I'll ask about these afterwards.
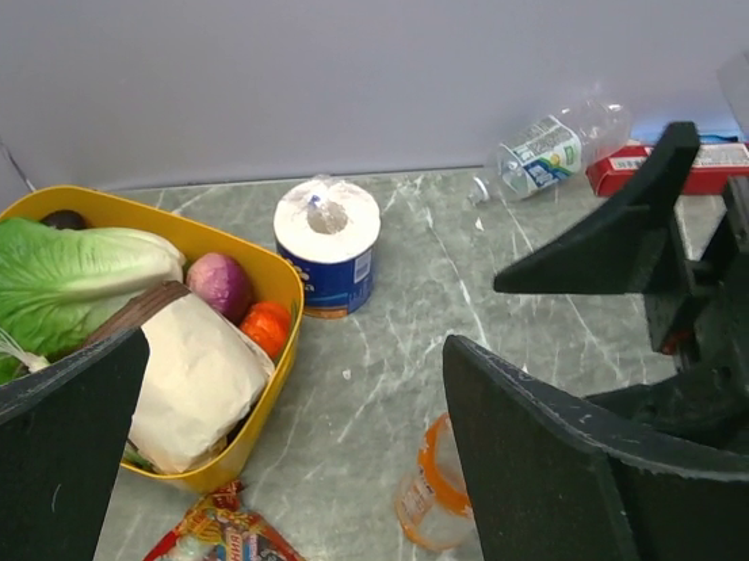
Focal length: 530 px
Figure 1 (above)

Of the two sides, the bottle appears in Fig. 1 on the right.
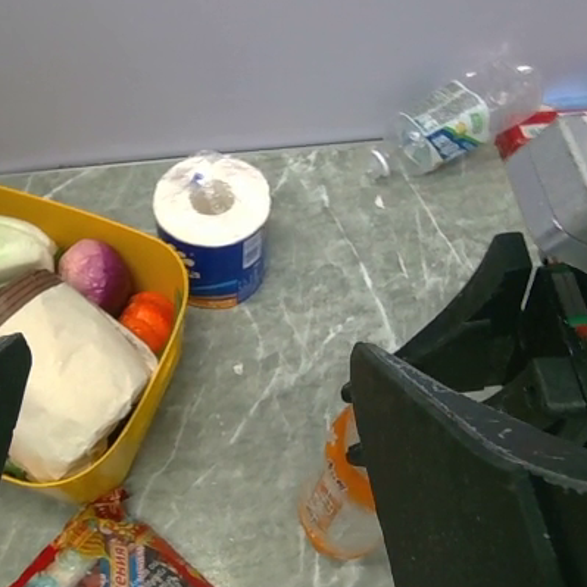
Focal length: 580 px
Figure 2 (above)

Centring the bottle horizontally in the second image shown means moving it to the left.
